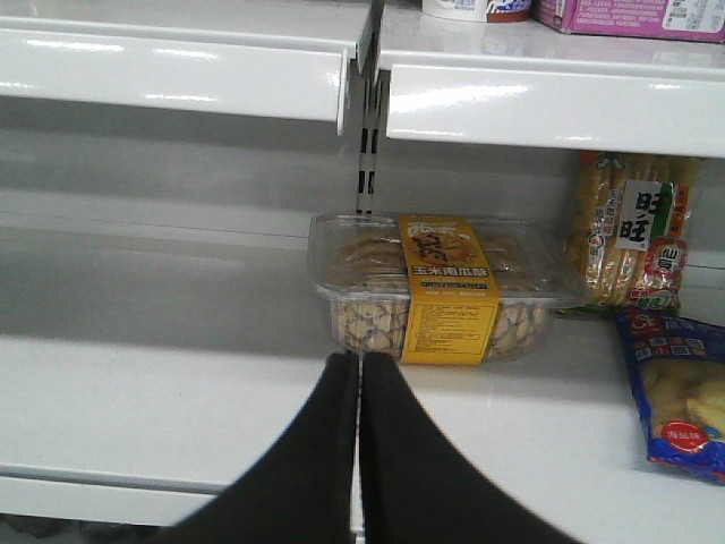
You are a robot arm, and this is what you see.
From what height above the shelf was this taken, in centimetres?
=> about 34.0 centimeters
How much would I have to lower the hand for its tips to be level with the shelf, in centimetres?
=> about 25.5 centimeters
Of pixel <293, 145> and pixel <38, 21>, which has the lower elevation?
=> pixel <293, 145>
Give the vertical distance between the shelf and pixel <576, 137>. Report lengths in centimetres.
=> about 27.5 centimeters
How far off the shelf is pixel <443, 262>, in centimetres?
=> about 9.5 centimeters
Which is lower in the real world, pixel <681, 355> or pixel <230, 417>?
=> pixel <230, 417>
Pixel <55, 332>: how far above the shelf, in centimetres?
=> about 0.0 centimeters
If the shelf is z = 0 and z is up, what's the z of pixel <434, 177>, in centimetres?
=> about 10.8 centimeters
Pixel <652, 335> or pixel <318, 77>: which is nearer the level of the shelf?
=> pixel <652, 335>
